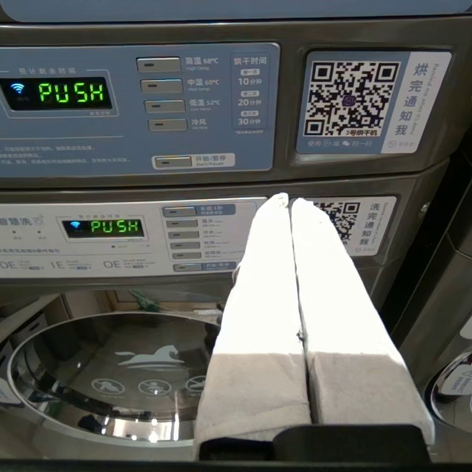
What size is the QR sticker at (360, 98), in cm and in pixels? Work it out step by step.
Actual size ≈ 6.1 cm
Endpoints: (308, 98), (390, 99)
Size in the image = √((390 − 308)² + (99 − 98)²) = 82 px
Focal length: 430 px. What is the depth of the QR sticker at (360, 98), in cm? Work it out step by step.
Distance from the camera = focal length × actual size / size in the image = 430 × 6.1 / 82 = 32.0 cm
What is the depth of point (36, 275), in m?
0.435
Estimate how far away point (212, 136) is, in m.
0.319
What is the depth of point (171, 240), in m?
0.404
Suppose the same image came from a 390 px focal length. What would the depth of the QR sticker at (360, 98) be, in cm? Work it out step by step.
Distance from the camera = focal length × actual size / size in the image = 390 × 6.1 / 82 = 29.0 cm
